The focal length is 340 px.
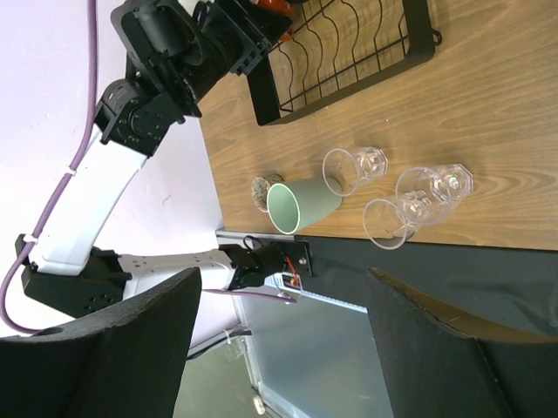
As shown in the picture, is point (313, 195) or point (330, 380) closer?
point (313, 195)

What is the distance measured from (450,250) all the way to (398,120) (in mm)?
181

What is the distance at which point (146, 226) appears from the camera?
86.3cm

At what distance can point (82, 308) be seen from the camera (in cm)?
42.7

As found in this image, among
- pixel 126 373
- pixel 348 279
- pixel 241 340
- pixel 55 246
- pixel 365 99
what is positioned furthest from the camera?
pixel 241 340

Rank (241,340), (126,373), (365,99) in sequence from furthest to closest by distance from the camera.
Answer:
1. (241,340)
2. (365,99)
3. (126,373)

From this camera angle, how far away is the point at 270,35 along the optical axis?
434 millimetres

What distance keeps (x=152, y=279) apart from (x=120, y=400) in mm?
438

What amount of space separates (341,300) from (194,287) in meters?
0.519

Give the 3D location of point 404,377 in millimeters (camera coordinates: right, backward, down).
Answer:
(37, -103, 46)

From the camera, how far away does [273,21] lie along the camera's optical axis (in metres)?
0.448

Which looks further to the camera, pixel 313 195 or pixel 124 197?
pixel 124 197

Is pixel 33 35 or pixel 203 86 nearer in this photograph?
pixel 203 86

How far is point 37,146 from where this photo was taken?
0.726 meters

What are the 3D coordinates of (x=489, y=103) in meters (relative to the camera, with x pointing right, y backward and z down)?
(0.221, -0.355, -0.128)

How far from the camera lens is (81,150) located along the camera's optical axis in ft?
1.221

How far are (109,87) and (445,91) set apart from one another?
38.4 cm

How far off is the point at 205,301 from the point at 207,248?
5.84 inches

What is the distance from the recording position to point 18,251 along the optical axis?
415mm

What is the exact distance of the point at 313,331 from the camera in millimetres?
729

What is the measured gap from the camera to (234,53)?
0.418m

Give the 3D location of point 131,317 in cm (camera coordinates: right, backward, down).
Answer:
(-3.8, -8.7, 2.4)

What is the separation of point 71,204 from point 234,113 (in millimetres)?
442
